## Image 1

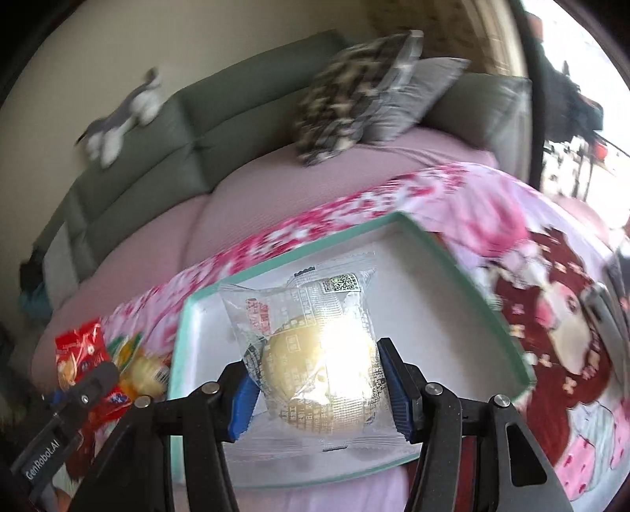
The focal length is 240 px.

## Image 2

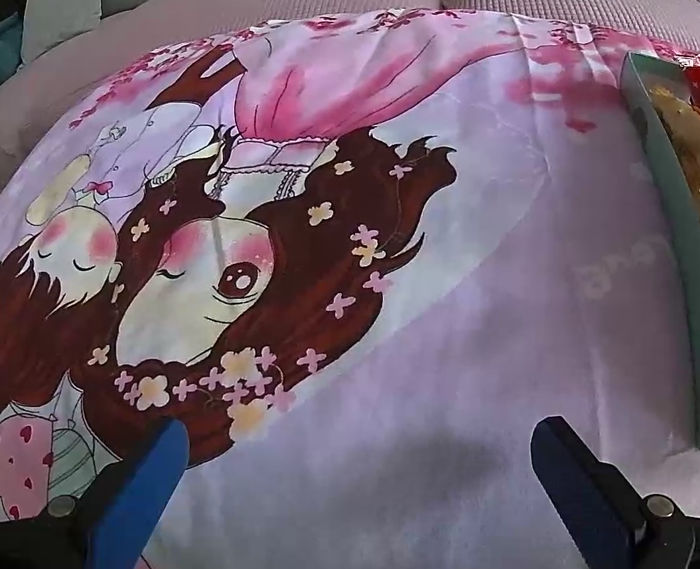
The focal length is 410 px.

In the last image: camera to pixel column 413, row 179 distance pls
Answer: 186 mm
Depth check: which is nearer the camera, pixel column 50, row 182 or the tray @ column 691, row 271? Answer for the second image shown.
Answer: The tray @ column 691, row 271
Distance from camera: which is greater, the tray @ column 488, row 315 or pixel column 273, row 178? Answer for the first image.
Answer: Pixel column 273, row 178
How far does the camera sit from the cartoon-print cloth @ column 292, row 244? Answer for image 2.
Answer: 178 mm
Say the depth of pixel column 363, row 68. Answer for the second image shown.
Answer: 253 mm
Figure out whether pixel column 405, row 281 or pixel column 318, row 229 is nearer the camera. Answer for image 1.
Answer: Pixel column 405, row 281
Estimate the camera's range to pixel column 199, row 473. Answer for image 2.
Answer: 130 mm
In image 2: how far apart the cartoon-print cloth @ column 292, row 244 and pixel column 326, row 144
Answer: 69 mm
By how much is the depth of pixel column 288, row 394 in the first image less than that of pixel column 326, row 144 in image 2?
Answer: 130 mm
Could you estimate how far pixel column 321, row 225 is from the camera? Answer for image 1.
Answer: 345 mm
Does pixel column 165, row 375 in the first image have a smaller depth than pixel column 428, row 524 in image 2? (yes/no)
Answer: No
